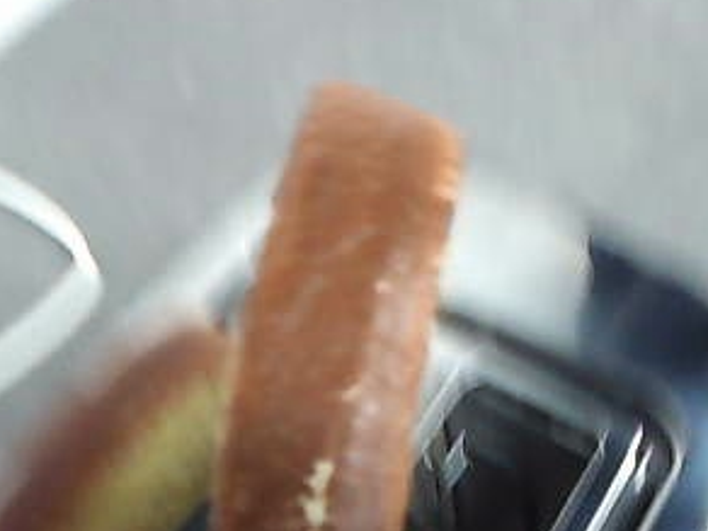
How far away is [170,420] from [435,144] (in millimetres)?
152

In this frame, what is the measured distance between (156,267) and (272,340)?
47.2cm

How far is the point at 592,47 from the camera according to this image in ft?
1.998

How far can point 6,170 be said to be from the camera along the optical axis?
0.597 m

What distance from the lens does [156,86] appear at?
62.6 cm

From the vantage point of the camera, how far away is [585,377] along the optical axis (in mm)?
265

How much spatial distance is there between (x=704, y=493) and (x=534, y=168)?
1.082 ft

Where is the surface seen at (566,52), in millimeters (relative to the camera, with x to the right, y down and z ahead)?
(116, -117, 608)

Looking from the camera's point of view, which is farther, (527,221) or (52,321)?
(52,321)

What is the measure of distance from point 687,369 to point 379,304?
0.197 m

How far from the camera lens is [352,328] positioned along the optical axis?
0.268ft

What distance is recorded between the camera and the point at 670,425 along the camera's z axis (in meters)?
0.255

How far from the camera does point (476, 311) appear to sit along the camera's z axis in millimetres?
279

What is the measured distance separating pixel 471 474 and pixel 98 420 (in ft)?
0.325

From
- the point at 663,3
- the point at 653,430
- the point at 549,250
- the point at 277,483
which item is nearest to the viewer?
the point at 277,483

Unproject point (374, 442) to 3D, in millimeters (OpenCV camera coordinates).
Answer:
(1, 13, 80)

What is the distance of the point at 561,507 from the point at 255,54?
1.429ft

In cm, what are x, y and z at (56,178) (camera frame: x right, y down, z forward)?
(-16.1, -4.7, 58.9)

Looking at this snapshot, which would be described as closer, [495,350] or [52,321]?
[495,350]

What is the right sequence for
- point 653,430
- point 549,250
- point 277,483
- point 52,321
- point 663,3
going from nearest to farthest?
point 277,483 → point 653,430 → point 549,250 → point 52,321 → point 663,3

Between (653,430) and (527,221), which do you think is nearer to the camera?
(653,430)

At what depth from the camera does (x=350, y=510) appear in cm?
8.0

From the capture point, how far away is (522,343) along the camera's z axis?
27.2 cm
